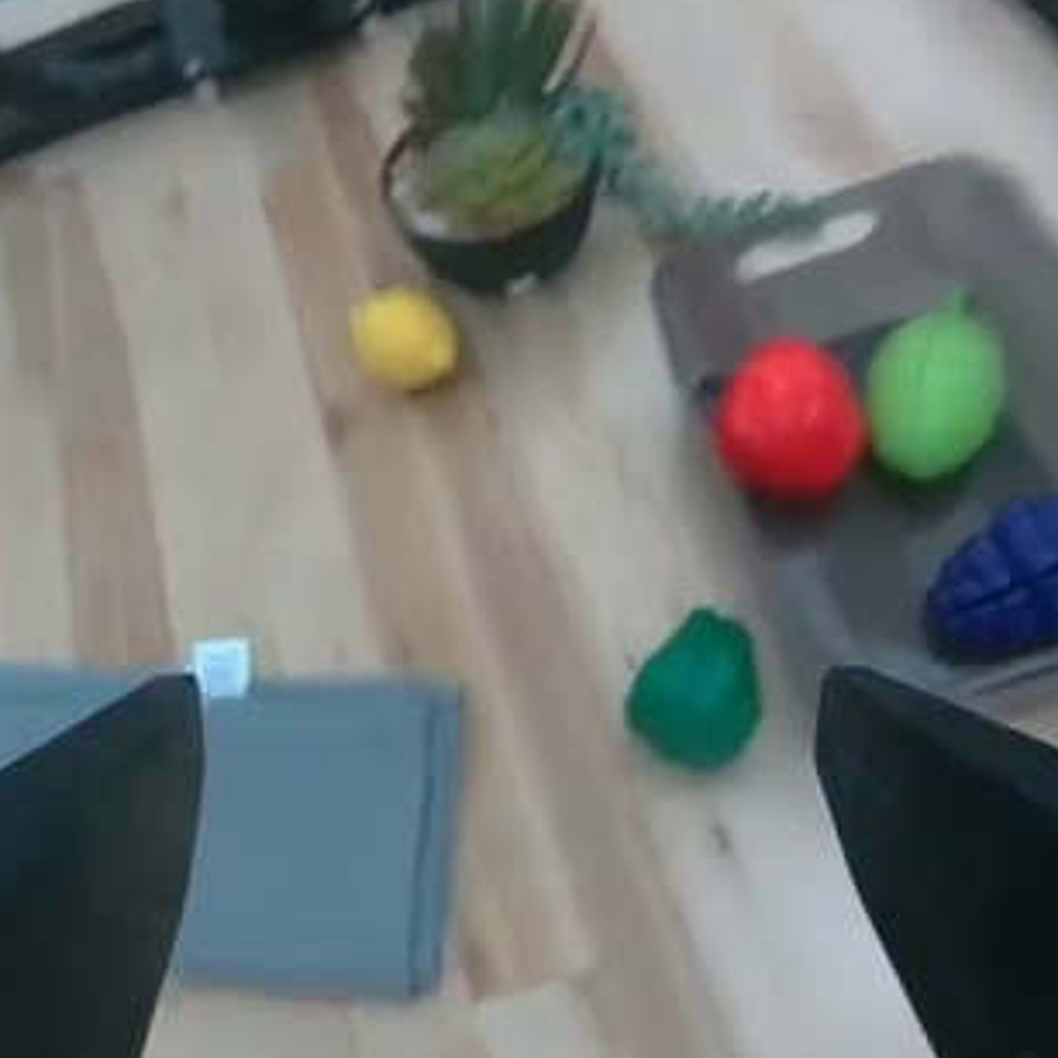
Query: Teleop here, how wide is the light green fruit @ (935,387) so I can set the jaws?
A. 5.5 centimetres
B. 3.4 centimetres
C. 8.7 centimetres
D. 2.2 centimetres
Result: A
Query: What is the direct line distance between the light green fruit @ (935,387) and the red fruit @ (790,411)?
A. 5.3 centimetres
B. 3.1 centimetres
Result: A
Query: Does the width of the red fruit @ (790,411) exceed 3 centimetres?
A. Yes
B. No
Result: A
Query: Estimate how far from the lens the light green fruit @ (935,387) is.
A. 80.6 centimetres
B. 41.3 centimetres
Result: B
